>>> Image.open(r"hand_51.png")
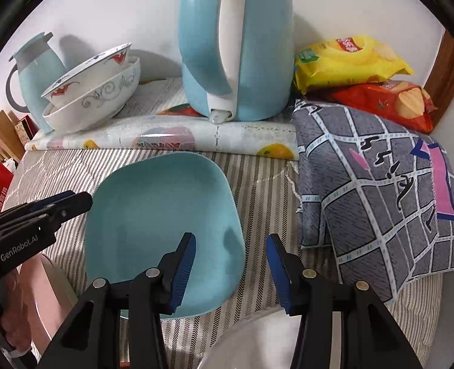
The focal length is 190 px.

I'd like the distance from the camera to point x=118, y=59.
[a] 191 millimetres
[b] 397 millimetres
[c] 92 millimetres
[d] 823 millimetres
a
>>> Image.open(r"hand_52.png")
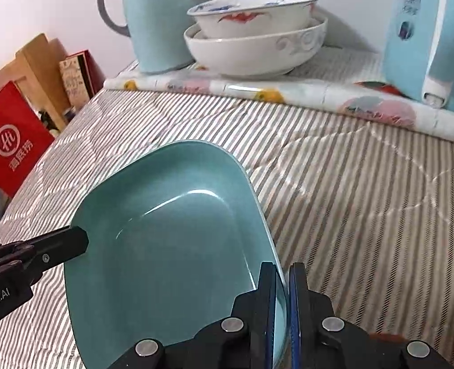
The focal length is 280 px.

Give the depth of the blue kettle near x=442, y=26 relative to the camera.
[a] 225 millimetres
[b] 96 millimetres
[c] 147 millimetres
c
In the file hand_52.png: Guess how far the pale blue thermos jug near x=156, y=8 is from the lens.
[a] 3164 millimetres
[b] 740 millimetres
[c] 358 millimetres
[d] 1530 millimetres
c
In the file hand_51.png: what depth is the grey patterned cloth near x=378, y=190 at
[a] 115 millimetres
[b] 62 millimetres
a
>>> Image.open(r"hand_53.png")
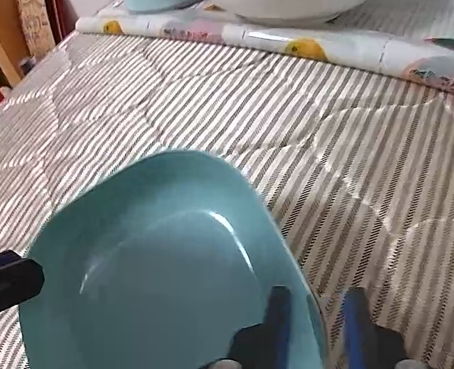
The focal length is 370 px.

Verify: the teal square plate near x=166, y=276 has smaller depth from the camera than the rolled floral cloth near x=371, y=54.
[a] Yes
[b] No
a
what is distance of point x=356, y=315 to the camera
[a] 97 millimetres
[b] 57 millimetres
a
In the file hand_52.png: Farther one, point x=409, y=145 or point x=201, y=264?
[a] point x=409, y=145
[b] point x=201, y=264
a
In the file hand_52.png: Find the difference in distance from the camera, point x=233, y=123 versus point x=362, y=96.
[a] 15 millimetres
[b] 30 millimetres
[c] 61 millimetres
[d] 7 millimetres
c
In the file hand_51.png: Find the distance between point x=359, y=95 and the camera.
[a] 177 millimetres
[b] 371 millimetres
a
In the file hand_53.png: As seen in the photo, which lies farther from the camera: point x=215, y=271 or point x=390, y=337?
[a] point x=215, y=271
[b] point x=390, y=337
a
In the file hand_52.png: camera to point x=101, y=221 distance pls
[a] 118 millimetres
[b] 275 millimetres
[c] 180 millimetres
c
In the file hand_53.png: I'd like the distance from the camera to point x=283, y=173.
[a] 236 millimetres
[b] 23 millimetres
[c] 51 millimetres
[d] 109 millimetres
a
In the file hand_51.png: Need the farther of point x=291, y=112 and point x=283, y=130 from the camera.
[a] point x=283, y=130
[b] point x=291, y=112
b
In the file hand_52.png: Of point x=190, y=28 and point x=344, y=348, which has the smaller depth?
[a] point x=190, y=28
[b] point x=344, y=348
b
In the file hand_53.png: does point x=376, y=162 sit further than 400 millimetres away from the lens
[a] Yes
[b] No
b
